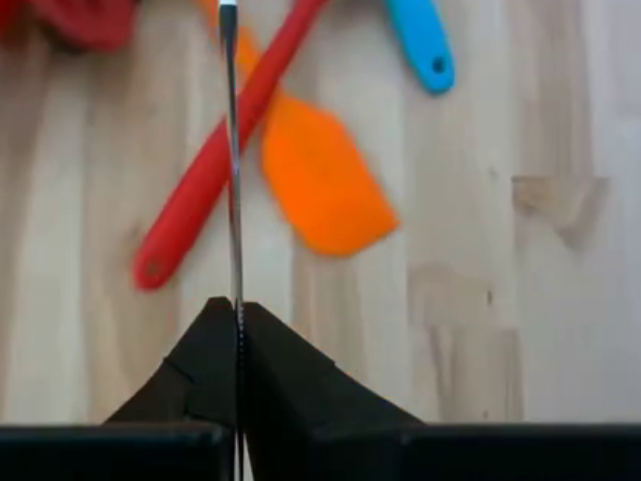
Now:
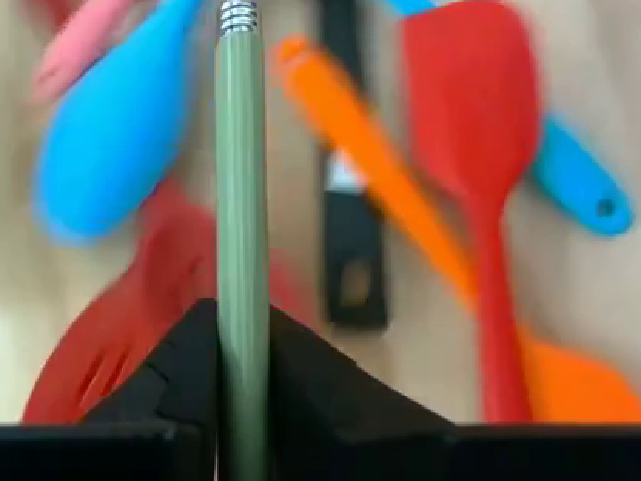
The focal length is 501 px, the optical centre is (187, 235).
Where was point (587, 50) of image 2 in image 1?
out of view
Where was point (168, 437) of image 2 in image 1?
on the gripper
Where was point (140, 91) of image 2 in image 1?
out of view
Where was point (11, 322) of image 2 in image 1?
out of view
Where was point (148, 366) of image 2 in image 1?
on the gripper
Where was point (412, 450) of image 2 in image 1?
on the gripper
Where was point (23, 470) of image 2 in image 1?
on the gripper
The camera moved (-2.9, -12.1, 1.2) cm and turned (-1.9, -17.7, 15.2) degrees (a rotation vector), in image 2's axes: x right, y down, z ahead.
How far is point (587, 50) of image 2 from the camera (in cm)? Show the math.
Match in image 1: out of view, so can't triangulate
Depth by eye ≈ 18.0 cm
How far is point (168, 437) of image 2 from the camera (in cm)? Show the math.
Match in image 1: it moves with the camera, so can't triangulate
Depth by eye ≈ 3.5 cm
